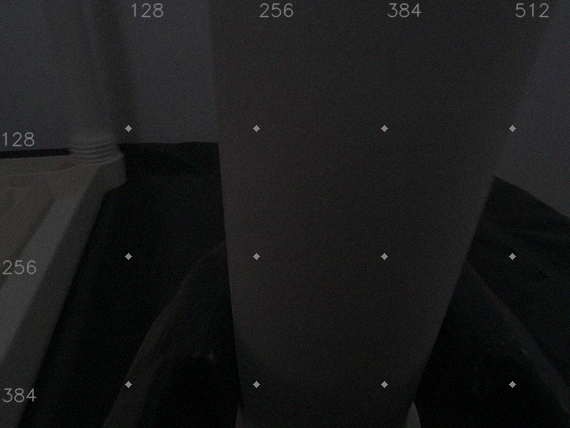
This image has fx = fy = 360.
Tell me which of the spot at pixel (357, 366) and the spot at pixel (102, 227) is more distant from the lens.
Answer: the spot at pixel (102, 227)
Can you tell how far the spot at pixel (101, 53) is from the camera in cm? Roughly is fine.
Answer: 43 cm
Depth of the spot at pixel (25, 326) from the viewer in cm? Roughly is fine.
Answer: 20 cm
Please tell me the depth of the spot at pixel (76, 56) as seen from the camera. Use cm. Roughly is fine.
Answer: 40 cm
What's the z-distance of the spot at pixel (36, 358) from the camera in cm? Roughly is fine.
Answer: 19 cm
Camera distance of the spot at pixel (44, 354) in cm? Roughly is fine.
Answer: 20 cm
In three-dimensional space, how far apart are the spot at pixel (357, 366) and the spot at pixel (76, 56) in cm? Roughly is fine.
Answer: 47 cm
